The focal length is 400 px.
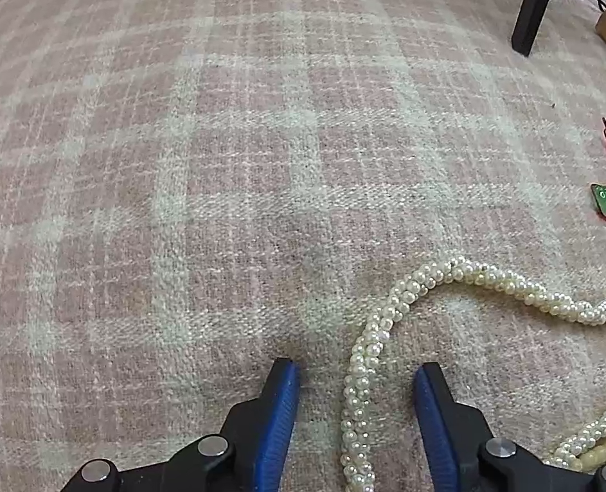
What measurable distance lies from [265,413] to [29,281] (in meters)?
0.10

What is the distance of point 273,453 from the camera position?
8.1 centimetres

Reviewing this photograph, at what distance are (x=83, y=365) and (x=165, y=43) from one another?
0.496 feet

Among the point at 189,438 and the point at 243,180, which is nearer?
the point at 189,438

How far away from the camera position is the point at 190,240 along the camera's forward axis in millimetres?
129

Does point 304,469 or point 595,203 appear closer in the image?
point 304,469

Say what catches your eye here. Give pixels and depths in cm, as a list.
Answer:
- woven plaid blanket (95, 156): 14.2 cm

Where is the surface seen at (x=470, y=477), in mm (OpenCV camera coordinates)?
(33, 47, 64)

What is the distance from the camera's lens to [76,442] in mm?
99

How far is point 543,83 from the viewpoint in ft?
0.60

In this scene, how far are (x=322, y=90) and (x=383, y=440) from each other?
137 mm

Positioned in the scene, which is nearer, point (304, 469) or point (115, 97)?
point (304, 469)

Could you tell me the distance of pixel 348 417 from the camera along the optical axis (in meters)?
0.11

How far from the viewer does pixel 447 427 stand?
80 millimetres

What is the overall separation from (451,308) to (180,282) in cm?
8.9

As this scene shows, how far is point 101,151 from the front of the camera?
5.63 inches

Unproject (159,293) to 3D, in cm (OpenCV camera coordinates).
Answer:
(-4.6, 1.5, 12.1)

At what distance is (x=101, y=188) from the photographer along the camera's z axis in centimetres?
13.6
